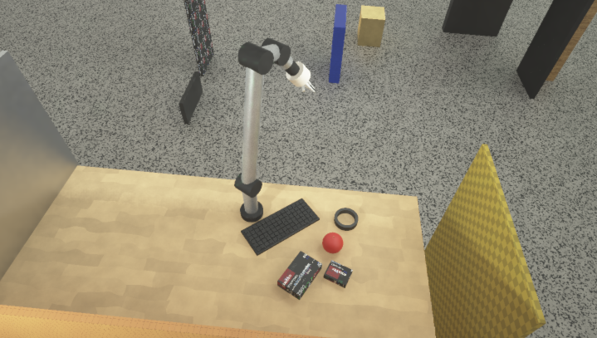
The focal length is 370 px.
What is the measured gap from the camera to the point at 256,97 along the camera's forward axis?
3.848 feet

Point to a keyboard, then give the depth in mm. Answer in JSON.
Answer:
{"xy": [279, 226], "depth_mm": 1520}

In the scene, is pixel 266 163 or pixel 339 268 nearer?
pixel 339 268

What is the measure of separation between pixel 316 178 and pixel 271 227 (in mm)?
1090

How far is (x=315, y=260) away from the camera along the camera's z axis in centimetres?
139.5

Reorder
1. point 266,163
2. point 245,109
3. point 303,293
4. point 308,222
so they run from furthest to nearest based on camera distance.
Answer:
point 266,163 > point 308,222 > point 303,293 > point 245,109

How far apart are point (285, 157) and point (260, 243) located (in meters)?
1.285

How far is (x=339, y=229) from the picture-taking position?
1.533 metres

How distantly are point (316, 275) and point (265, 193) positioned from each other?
0.442m

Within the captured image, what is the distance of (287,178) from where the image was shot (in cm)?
255.7

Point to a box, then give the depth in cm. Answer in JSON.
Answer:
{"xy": [300, 275], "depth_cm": 135.4}

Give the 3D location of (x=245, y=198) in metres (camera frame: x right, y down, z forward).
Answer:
(-0.208, 0.117, 1.466)

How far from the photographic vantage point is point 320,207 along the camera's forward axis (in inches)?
63.30

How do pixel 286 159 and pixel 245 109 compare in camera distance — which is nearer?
pixel 245 109

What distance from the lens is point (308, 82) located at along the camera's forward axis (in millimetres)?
1490

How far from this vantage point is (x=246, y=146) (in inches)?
50.92

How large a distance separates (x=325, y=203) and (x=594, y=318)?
5.383 ft

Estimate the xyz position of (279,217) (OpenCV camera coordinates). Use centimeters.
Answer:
(-7.9, 20.3, 154.8)

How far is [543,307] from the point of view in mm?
1980
